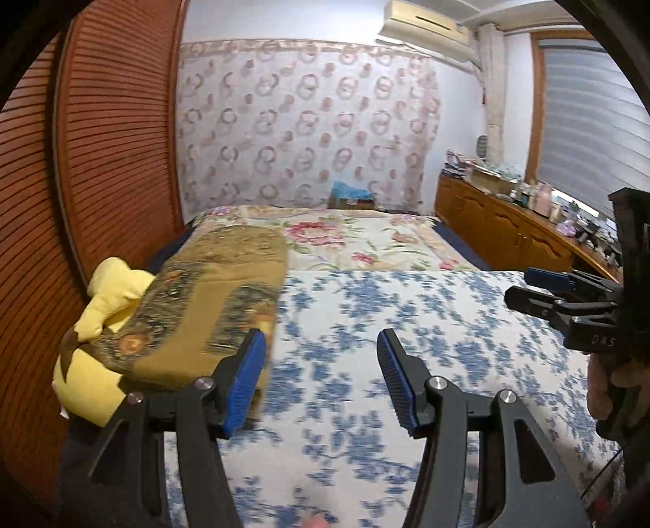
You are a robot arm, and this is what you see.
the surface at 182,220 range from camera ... 112.4 cm
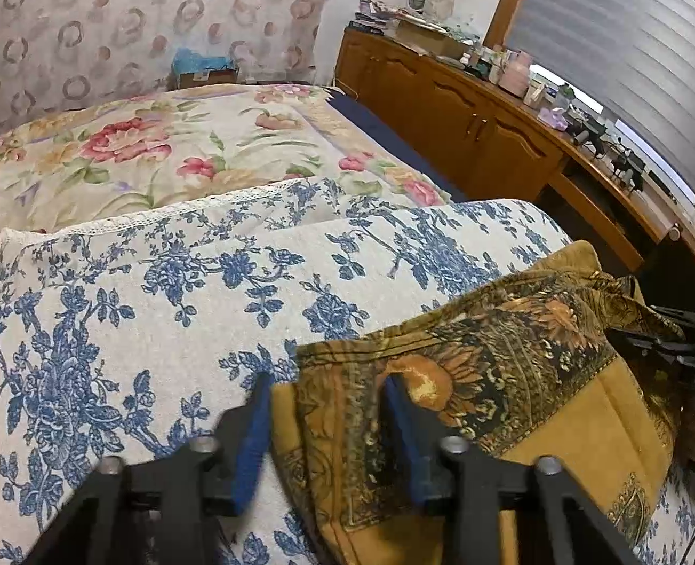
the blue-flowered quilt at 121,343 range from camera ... 12.1 cm
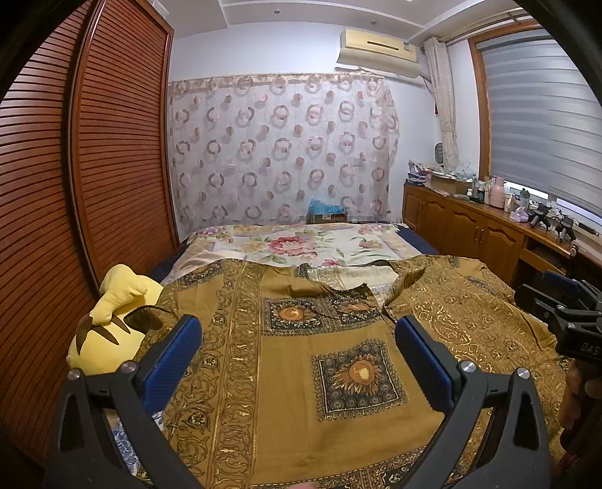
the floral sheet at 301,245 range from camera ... 129.9 cm
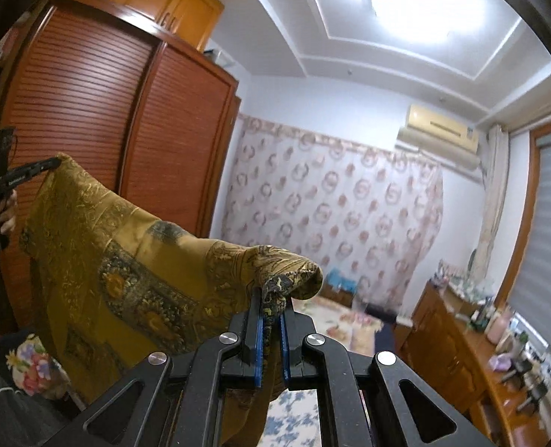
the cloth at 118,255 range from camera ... 14.2 cm
